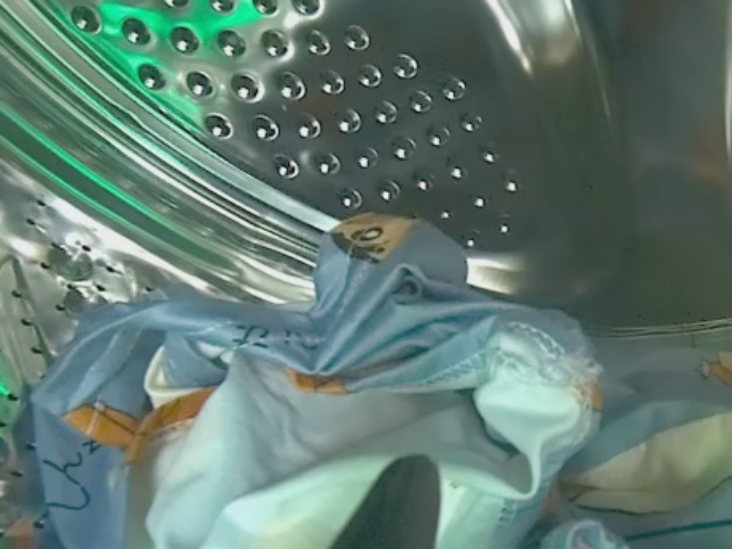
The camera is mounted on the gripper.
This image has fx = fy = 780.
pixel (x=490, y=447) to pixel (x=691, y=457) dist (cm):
5.7
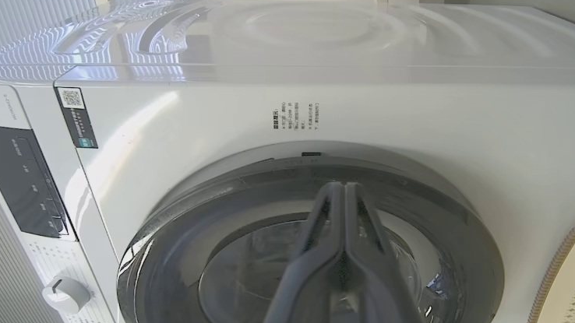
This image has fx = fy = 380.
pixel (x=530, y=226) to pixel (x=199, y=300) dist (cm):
42.0
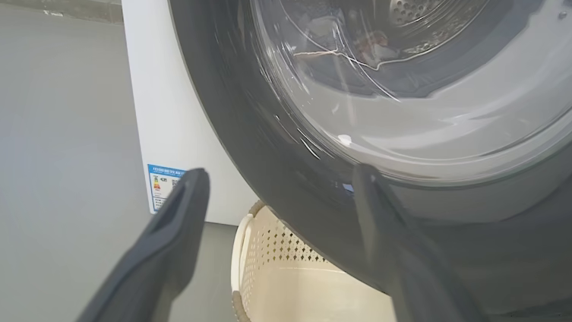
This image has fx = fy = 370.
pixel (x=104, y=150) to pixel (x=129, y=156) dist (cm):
5.4
